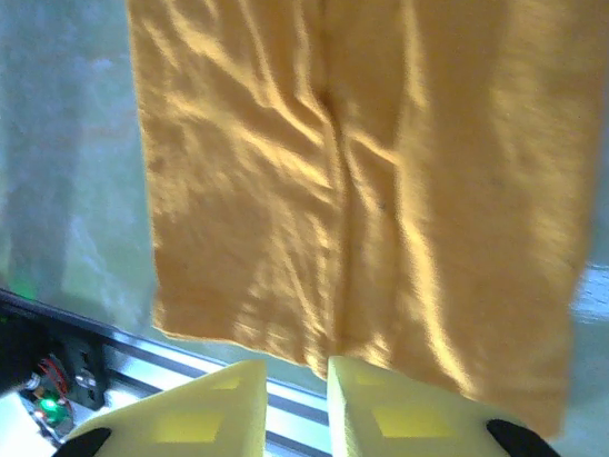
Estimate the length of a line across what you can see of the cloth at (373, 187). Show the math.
Real span ~ 23.1 cm
Endpoints: (148, 187), (593, 187)
Span in the image = 593 - 148 = 445 px
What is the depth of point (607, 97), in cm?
15.5
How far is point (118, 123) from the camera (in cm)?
27.5
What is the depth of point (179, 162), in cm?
25.8
